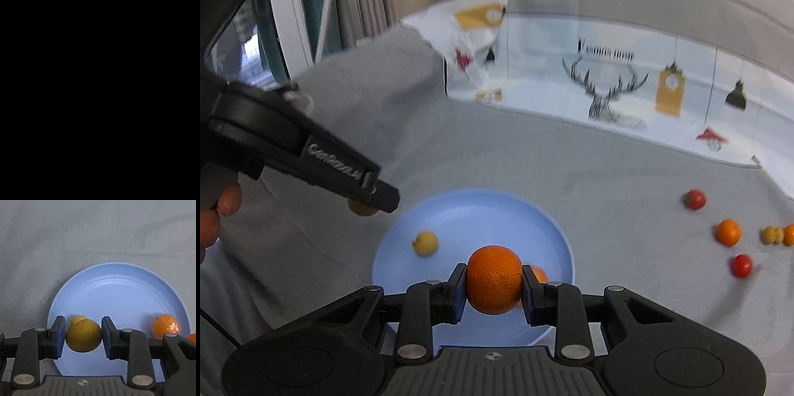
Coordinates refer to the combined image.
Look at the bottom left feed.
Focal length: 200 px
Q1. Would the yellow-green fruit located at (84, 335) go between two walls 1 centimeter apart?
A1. Nope

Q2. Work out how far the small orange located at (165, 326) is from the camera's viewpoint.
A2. Maybe 24 centimeters.

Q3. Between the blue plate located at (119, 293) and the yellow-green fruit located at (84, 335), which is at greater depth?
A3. the blue plate

